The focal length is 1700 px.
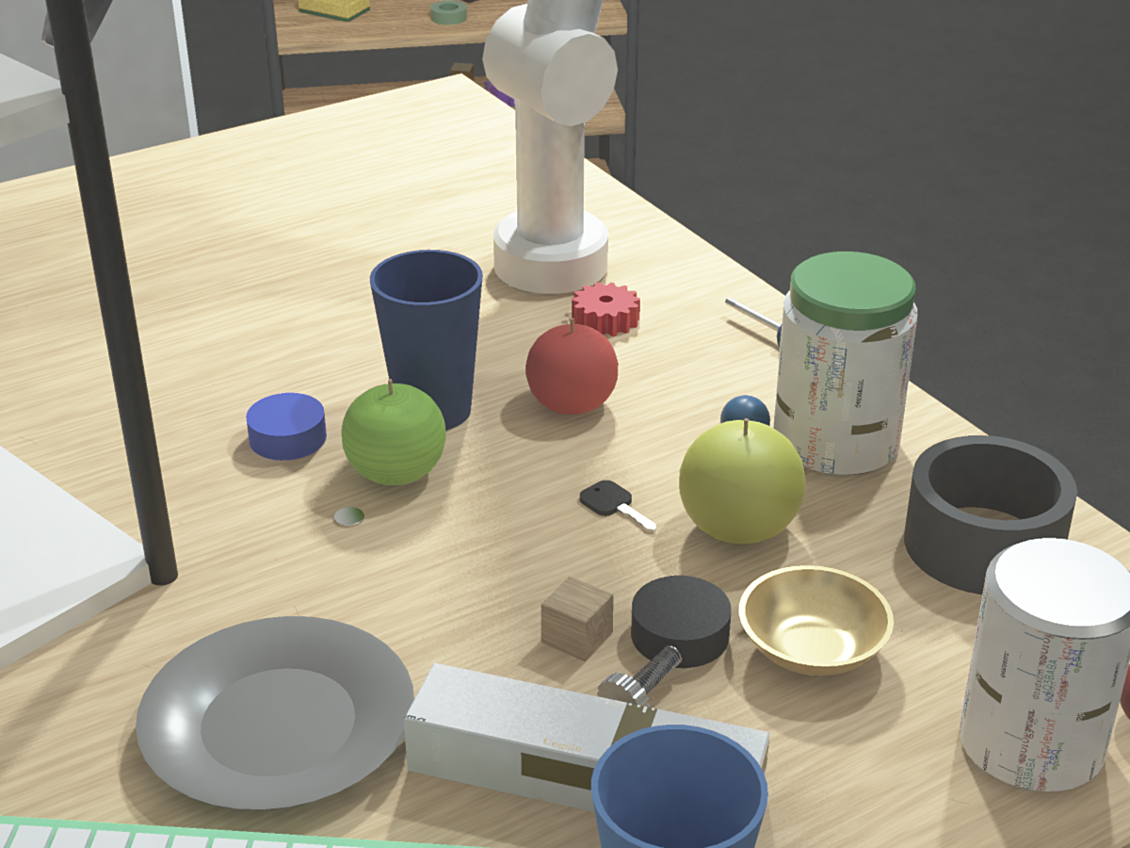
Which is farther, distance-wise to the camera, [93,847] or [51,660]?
[51,660]

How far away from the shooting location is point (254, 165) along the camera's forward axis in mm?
1453

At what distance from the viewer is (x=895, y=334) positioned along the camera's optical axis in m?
1.021

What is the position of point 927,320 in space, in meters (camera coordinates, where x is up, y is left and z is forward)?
(0.162, -0.569, 2.672)

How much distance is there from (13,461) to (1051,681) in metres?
0.641

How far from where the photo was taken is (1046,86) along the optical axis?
11.278ft

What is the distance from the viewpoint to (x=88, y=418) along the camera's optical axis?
3.716 feet

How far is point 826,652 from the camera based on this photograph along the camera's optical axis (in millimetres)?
935

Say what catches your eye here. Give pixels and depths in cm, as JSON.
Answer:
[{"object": "block", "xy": [576, 618], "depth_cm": 92.1}]

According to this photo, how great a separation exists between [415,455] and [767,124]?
237.2 cm

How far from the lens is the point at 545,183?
1.232 meters

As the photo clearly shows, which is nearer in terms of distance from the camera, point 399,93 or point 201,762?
point 201,762

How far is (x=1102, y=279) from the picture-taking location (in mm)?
2781

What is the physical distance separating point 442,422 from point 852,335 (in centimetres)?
25.7

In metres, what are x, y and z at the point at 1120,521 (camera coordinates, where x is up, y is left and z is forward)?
(-0.129, -0.733, 2.244)

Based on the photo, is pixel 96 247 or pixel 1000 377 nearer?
pixel 96 247

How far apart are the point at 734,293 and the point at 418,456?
0.337 metres

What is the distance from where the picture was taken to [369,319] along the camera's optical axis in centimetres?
123.9
